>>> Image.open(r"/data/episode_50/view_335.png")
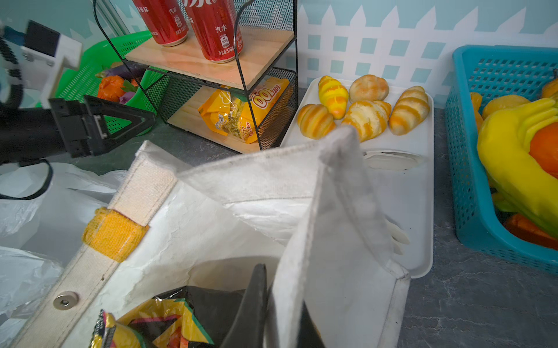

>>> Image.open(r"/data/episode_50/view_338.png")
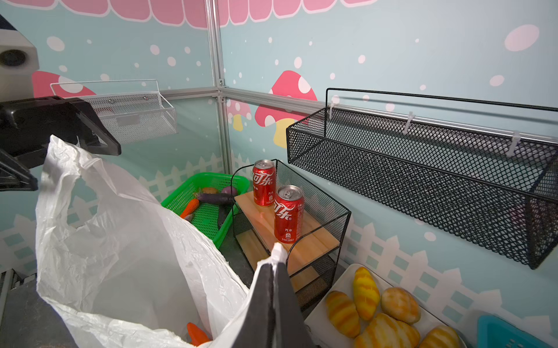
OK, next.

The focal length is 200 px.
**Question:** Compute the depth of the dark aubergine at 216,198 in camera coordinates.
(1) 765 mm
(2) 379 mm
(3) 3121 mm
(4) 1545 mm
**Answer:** (1) 765 mm

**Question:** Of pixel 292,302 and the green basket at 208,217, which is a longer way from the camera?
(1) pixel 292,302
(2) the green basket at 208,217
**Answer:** (2) the green basket at 208,217

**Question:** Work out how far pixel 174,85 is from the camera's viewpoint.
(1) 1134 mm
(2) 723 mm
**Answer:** (2) 723 mm

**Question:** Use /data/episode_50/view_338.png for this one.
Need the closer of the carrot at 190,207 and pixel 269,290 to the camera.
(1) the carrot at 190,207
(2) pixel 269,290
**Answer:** (2) pixel 269,290

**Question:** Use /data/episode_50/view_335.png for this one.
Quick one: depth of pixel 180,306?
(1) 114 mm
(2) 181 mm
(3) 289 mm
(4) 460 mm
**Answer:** (2) 181 mm

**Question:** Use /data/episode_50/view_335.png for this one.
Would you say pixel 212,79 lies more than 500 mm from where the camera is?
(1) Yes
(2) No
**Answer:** (2) No

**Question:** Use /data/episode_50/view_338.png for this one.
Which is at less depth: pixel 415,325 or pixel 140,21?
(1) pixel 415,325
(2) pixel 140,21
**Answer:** (1) pixel 415,325

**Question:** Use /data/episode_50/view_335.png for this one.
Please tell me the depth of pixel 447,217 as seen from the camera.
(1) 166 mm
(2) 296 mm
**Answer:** (2) 296 mm

